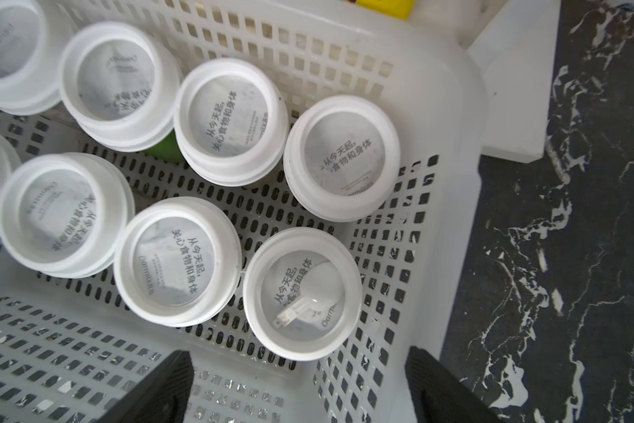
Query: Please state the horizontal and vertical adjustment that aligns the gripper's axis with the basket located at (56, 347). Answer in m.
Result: Shift 0.178 m left and 0.068 m down.
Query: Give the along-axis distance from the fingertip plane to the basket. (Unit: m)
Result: 0.057 m or so.
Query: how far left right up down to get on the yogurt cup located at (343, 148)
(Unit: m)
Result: Shift 0.026 m right and 0.058 m up.
